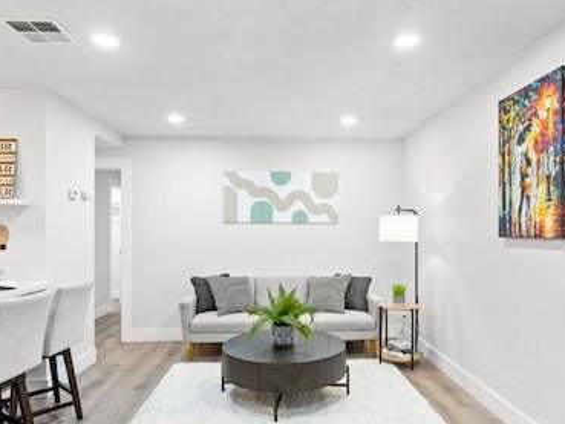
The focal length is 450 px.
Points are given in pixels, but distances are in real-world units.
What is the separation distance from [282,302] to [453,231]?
1747 mm

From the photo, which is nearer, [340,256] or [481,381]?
[481,381]

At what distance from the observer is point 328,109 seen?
4.41 metres

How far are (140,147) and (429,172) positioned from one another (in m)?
3.46

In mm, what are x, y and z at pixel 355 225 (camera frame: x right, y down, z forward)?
(940, 184, 5728)

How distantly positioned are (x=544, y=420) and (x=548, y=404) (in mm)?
117

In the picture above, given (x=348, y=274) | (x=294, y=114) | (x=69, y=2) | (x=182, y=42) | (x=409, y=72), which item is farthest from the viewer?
(x=348, y=274)

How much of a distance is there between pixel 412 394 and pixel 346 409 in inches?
25.8

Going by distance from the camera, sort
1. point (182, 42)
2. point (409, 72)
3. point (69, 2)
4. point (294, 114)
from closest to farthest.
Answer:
point (69, 2), point (182, 42), point (409, 72), point (294, 114)

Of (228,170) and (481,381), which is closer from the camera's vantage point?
(481,381)

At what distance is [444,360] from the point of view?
4220mm

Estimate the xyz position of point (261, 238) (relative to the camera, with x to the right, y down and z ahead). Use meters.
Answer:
(-0.27, 0.34, 5.67)

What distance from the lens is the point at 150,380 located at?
13.3 ft

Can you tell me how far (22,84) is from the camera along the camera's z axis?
12.4ft

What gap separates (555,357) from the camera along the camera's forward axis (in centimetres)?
256

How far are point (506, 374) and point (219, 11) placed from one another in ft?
9.86

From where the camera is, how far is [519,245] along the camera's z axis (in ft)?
9.77

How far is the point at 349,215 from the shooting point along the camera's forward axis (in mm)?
5733

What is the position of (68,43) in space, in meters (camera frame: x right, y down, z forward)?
(-1.36, -1.07, 2.96)

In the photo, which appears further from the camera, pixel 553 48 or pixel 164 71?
pixel 164 71

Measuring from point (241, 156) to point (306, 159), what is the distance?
0.83 meters

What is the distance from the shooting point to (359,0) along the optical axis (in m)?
2.40

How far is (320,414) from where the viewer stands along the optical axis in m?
3.21
